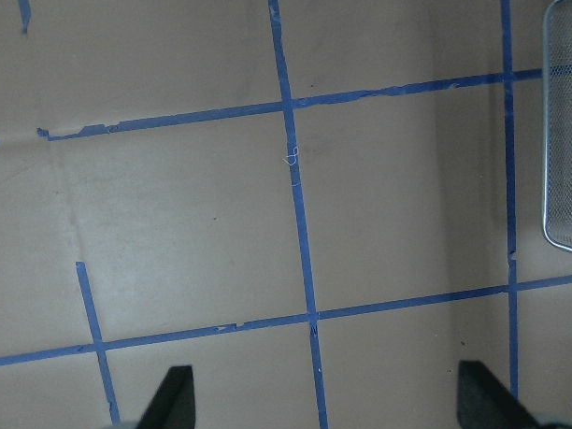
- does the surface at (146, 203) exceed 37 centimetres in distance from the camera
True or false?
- True.
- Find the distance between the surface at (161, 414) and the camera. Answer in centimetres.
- ~11.6 centimetres.
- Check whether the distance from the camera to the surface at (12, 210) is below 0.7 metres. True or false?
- True.
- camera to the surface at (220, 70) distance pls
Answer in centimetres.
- ~44.0 centimetres.
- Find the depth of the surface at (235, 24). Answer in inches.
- ~17.0 inches.
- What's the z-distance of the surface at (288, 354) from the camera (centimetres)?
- ~50.4 centimetres.
